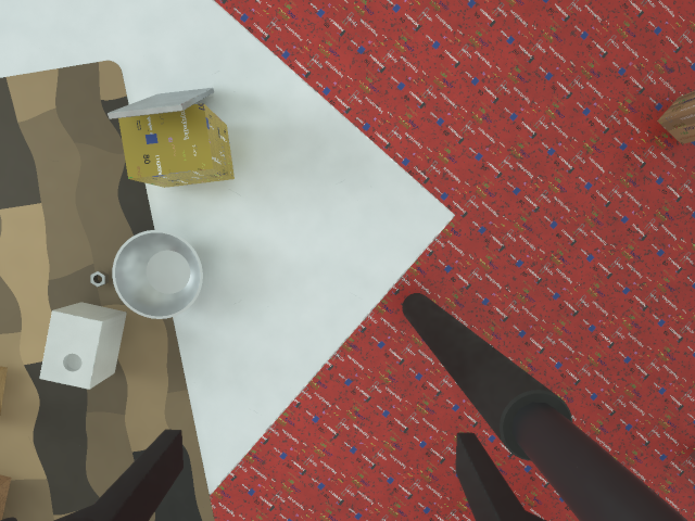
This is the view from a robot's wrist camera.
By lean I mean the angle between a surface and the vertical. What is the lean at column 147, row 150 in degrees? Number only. 90
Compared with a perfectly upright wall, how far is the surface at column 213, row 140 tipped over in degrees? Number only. 1
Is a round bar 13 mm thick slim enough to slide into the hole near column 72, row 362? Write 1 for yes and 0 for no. 1
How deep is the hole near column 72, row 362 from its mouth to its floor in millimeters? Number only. 6
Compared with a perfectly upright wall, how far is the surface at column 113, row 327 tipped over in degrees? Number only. 0
